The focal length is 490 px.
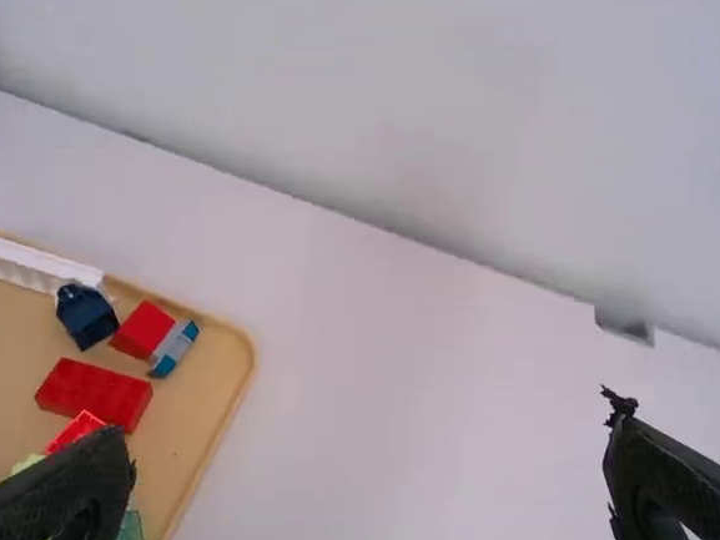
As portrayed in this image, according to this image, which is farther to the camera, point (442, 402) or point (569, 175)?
point (569, 175)

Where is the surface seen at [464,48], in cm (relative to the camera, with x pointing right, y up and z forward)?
(8.7, 18.5, 40.2)

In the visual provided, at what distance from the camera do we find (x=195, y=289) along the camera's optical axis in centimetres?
42.3

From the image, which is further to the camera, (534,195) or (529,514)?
(534,195)

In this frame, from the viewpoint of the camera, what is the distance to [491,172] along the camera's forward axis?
477 mm

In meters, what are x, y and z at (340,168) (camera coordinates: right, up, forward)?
(-0.021, 0.108, 0.519)

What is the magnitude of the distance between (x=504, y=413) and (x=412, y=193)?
0.783ft

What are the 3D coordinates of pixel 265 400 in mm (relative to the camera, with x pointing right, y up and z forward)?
(-73, -100, 373)

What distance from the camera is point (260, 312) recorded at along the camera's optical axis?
424mm

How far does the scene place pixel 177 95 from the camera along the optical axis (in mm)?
506

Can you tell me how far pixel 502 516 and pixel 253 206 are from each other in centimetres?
36.1

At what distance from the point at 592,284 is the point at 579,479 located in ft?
0.75

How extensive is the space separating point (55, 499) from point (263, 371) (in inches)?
12.63

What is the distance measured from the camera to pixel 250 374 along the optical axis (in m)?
0.38

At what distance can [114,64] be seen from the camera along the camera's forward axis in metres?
0.50

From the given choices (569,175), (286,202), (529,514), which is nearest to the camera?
(529,514)

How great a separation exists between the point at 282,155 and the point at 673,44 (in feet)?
1.19

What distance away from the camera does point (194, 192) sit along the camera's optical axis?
499mm

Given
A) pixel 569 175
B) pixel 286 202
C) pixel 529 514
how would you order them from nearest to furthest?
pixel 529 514, pixel 569 175, pixel 286 202

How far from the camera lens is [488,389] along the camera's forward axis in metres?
0.43

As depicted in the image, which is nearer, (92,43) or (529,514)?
(529,514)

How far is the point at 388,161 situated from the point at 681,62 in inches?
10.18

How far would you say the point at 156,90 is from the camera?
1.669 feet
